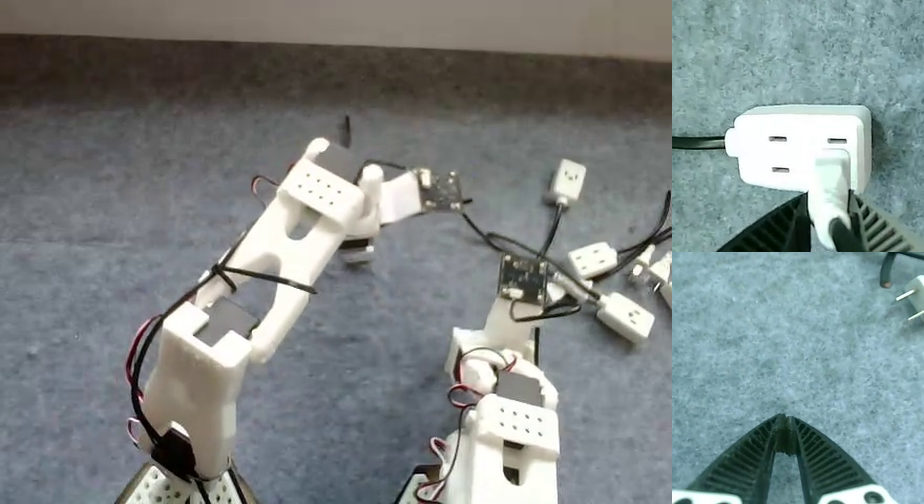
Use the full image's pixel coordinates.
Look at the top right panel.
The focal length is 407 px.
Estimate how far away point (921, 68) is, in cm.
14.7
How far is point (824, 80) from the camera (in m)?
0.156
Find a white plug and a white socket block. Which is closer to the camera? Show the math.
White plug: at (831, 181), depth ~ 12.8 cm
White socket block: at (791, 143), depth ~ 14.8 cm
Depths: 12.8 < 14.8
Answer: white plug
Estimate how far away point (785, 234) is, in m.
0.111
